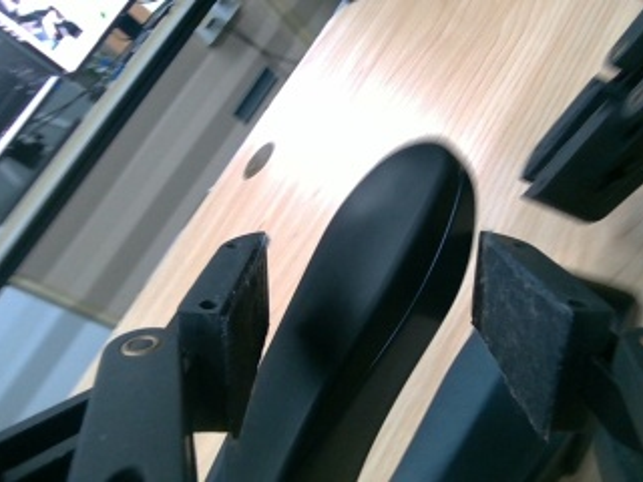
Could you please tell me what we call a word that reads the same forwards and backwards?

A palindrome

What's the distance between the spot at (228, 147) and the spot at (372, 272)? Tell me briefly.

155.7 cm

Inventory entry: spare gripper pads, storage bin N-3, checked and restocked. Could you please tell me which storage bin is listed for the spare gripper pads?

The spare gripper pads are listed in storage bin N-3.

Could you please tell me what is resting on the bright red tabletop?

The tabletop is actually a light wood colour rather than red, and a long, smooth black object with a rounded end is on it.

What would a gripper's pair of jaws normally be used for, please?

Grasping and holding objects

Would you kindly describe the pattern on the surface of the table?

Fine, streaky wood grain

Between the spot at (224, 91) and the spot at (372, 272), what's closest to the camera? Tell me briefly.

Looks like the spot at (372, 272).

